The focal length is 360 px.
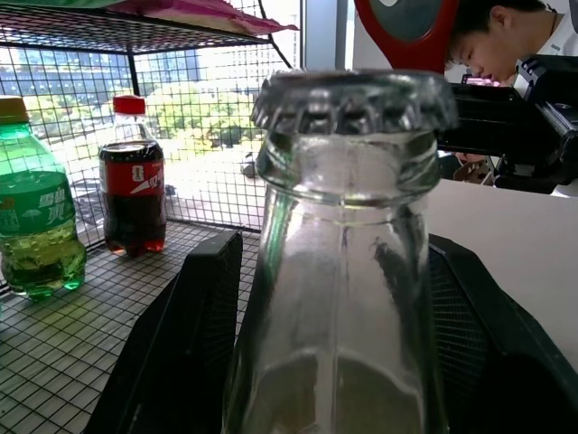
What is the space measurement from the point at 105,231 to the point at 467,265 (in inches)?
15.17

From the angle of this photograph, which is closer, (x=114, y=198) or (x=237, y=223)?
(x=114, y=198)

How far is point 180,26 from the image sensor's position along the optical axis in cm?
25.6

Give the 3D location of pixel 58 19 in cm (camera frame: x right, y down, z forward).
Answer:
(-15.5, -13.4, 23.7)

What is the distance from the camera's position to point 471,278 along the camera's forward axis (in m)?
0.07

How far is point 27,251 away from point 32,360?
0.283ft

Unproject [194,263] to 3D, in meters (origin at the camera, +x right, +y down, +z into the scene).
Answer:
(-0.020, 0.010, 0.076)

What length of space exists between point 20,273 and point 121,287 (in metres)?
0.08

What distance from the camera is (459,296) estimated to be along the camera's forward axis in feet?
0.21

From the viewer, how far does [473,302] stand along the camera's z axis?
6.2 centimetres

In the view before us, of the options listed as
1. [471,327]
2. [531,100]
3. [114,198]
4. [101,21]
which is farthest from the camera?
[114,198]

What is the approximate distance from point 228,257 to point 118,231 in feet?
1.08

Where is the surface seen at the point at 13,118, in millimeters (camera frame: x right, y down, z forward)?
(-203, -73, 259)

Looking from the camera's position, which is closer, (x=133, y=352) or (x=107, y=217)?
(x=133, y=352)

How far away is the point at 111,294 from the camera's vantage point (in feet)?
1.03

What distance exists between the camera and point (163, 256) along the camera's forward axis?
38.0cm

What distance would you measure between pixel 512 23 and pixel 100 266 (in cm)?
104.4

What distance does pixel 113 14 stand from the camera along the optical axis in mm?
210

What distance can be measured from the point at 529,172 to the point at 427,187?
117mm

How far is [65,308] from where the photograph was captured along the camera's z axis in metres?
0.29

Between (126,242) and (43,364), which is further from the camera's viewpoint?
(126,242)

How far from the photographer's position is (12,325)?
0.888 feet

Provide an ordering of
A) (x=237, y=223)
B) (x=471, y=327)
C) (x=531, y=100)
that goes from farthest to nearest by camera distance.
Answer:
(x=237, y=223), (x=531, y=100), (x=471, y=327)
